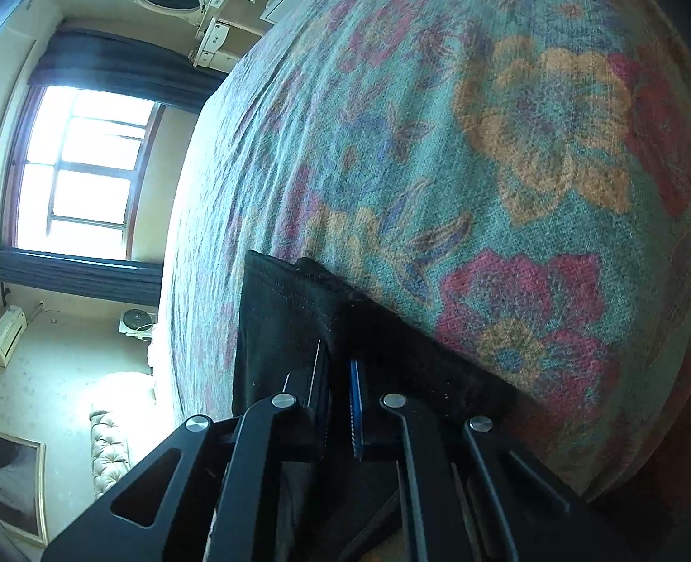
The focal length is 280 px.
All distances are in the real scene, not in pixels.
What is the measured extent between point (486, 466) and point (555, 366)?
0.06m

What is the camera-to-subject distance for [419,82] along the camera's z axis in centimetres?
15.4

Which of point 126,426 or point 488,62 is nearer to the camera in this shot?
point 488,62

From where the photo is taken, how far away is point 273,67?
388mm

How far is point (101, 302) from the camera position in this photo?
2176 millimetres

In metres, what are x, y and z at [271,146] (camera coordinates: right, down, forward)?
(-0.092, -0.168, 0.315)

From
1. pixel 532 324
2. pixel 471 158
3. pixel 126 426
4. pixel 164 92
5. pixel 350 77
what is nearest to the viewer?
pixel 532 324

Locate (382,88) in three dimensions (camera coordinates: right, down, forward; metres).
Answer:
(0.030, -0.149, 0.179)

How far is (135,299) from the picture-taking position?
2.38 metres

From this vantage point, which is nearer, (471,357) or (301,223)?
(471,357)

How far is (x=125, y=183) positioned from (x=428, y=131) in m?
3.28

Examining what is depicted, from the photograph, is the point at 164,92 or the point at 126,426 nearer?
the point at 126,426

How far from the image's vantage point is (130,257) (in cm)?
236.7

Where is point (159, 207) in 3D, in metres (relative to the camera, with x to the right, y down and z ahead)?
(-1.956, -0.772, 2.394)

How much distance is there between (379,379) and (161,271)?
10.127 feet

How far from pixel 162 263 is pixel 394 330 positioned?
125.47 inches

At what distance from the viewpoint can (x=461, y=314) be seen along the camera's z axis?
0.410ft

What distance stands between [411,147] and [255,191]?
23.0cm

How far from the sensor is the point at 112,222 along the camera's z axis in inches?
87.02

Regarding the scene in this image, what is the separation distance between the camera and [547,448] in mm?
83

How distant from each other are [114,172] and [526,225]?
11.073ft

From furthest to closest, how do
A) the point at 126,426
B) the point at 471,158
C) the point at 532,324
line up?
the point at 126,426 → the point at 471,158 → the point at 532,324

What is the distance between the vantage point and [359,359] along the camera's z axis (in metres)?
0.11
